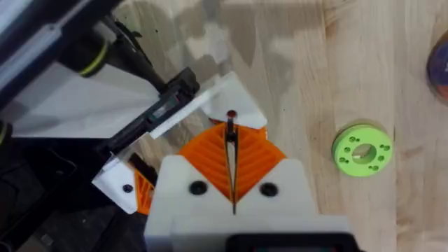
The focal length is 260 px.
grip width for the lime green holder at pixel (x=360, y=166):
9.1 centimeters
